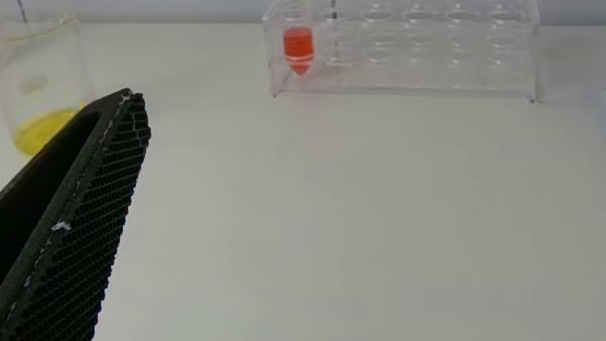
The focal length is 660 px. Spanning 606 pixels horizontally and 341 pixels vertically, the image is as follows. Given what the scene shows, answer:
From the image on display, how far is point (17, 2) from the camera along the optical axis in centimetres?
82.7

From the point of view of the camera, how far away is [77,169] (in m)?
0.103

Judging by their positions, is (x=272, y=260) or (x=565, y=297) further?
(x=272, y=260)

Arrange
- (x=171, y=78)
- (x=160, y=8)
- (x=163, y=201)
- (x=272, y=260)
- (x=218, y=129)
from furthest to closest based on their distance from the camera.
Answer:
(x=160, y=8), (x=171, y=78), (x=218, y=129), (x=163, y=201), (x=272, y=260)

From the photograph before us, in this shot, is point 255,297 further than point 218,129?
No

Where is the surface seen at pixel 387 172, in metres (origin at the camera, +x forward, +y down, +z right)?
(0.485, 0.001, 0.063)

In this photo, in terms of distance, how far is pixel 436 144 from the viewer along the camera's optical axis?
51.0cm

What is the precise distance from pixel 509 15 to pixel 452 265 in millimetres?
400

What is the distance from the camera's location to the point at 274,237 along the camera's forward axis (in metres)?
0.437

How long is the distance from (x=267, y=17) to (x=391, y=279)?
0.914ft

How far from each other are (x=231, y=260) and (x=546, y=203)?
213 millimetres

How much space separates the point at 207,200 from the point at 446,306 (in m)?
0.192

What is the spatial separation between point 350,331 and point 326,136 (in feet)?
0.674

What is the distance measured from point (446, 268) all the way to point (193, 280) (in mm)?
155

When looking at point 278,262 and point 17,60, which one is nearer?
point 278,262

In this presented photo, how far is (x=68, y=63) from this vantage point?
525 millimetres

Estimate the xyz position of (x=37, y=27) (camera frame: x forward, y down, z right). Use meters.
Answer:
(0.558, -0.120, -0.222)

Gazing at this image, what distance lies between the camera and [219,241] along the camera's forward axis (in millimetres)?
441

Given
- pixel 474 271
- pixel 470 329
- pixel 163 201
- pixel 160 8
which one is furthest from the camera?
pixel 160 8

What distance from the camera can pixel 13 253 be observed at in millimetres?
95

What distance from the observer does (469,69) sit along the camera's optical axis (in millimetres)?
557

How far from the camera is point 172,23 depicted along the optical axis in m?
0.786

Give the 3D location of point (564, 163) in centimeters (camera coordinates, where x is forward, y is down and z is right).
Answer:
(47.3, -0.5, 19.3)
